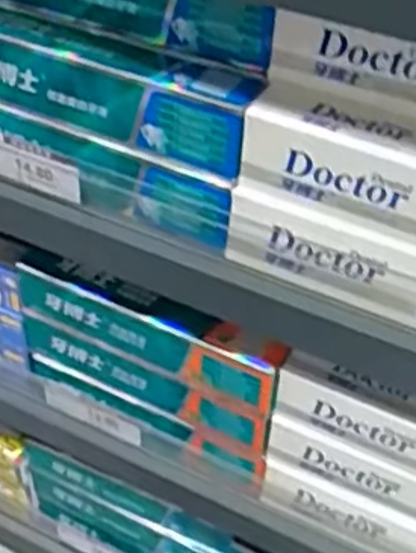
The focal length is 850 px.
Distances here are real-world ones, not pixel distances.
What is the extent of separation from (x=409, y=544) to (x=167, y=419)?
0.213m

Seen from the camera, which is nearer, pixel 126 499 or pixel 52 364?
pixel 52 364

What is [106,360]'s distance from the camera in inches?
27.62

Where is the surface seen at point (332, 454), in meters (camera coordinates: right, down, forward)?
(0.093, 0.134, 0.645)

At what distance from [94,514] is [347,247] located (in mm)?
489

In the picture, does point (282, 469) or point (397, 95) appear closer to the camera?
point (397, 95)

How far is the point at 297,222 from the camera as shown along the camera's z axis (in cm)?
52.8

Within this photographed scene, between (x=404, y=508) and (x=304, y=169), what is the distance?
28.9 centimetres

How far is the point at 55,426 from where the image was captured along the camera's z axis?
0.794 metres

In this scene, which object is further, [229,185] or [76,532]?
[76,532]

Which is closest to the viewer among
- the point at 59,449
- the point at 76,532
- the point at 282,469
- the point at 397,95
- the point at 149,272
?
the point at 397,95

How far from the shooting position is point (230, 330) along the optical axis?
24.52 inches

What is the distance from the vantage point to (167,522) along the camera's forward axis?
825 millimetres

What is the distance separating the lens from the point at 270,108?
50.4cm

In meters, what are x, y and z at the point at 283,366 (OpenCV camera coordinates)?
(0.054, 0.065, 0.613)

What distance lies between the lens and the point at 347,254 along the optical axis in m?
0.525

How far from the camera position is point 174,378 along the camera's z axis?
67.3cm

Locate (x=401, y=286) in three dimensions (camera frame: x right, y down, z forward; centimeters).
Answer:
(11.7, 0.6, 52.2)

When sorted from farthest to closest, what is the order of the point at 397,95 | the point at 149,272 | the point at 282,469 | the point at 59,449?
the point at 59,449, the point at 282,469, the point at 149,272, the point at 397,95

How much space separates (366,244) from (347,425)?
161 millimetres

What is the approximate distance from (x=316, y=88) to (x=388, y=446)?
0.849 ft

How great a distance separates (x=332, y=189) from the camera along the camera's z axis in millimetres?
506

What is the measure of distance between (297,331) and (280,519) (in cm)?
21.2
